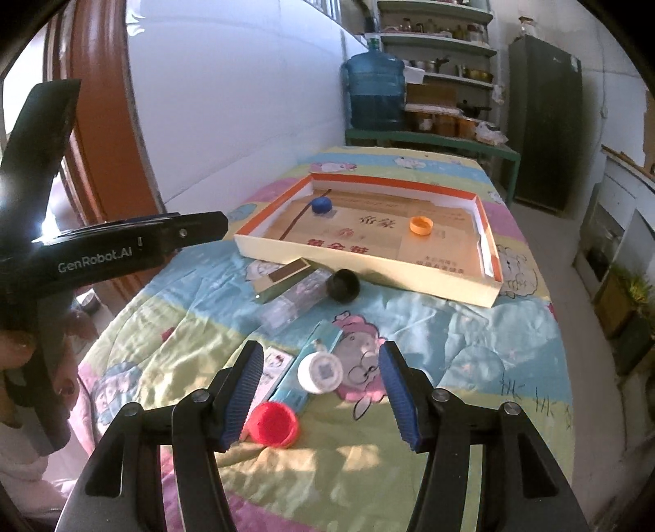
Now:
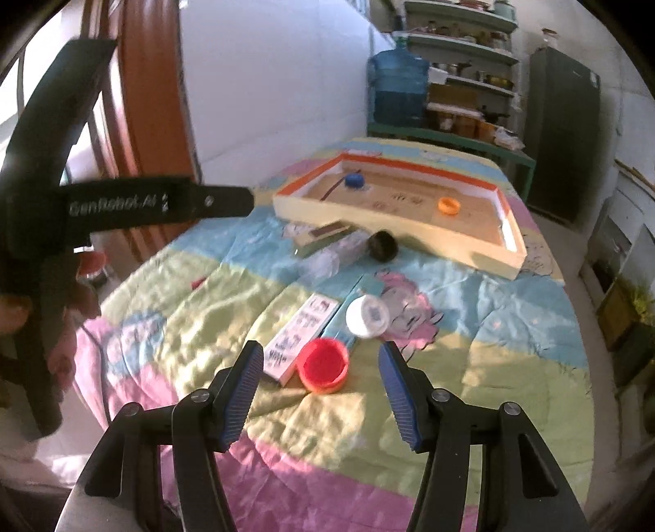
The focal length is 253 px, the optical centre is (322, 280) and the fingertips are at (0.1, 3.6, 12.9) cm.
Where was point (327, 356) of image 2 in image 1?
[277, 418]
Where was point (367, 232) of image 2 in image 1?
[329, 270]
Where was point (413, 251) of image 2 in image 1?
[377, 287]
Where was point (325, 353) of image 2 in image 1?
[274, 415]
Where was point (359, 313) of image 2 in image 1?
[308, 372]
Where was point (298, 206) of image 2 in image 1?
[259, 245]
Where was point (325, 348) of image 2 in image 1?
[274, 410]
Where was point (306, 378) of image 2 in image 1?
[260, 436]
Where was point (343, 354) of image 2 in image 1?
[291, 416]
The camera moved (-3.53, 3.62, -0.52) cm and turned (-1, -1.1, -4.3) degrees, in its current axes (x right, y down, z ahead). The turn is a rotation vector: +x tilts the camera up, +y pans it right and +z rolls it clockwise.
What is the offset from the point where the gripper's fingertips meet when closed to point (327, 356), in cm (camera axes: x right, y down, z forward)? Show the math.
Match in image 1: (277, 418)
Lens distortion: too large to triangulate
Depth: about 14.7 cm
Right of the camera: about 0.3 cm
Down from the camera: about 4.6 cm
From the fingertips = (right, down, depth) - fingertips = (0.3, 4.6, 14.7) - (0.1, 3.6, 12.9) = (0.2, 1.0, 1.8) cm
Between the fingers? maybe
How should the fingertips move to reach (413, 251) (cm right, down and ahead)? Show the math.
Match in image 1: (377, 287)
Lens distortion: small
Without the rotation = (377, 287) rotated by (1, 1.1, 4.3) degrees = (382, 287)
Parallax in y = 287 - 251 = 36 px
Pixels from centre = 287 - 280 = 7 px
Depth = (focal length * move down - pixels from centre * move ahead) / parallax = (253 * 3.62 - 7 * (-0.52)) / 36 = (915.86 - (-3.64)) / 36 = 919.5 / 36 = 25.5 cm
Right of the camera: about 9.7 cm
Down from the camera: about -3.0 cm
From the fingertips = (right, down, depth) - fingertips = (9.7, -3.0, 25.5) - (0.1, 3.6, 12.9) = (9.6, -6.6, 12.6) cm
Between the fingers? no
